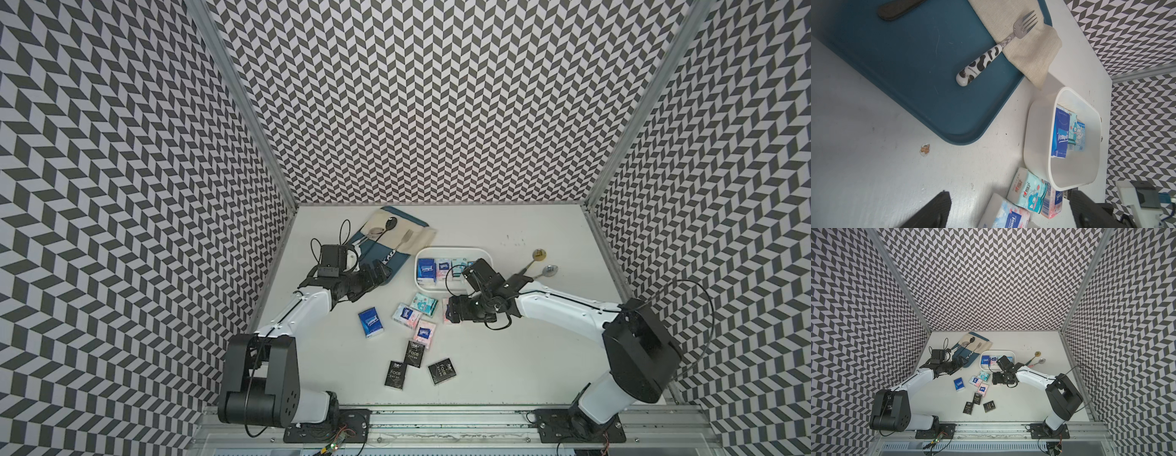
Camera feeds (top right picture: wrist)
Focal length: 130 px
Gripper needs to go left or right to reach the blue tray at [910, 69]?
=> Left
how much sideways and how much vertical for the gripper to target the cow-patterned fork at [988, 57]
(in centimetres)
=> 1.8 cm to the left and 8.1 cm up
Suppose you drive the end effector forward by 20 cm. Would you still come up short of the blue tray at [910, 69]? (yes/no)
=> No
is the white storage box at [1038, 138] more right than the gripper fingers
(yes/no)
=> Yes
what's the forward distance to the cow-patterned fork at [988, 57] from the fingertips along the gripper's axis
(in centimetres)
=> 13.2 cm
